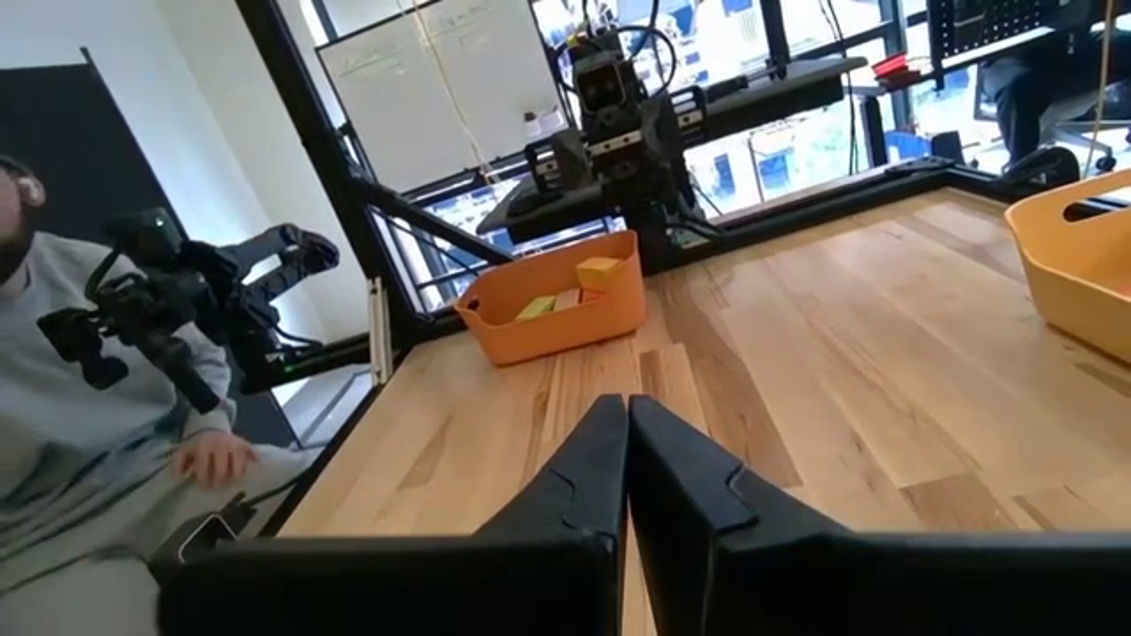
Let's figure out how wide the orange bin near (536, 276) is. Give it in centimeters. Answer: 18.8
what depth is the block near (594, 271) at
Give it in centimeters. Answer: 63.5
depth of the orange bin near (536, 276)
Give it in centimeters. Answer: 71.2
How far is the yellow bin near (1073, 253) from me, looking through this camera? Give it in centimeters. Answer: 39.5
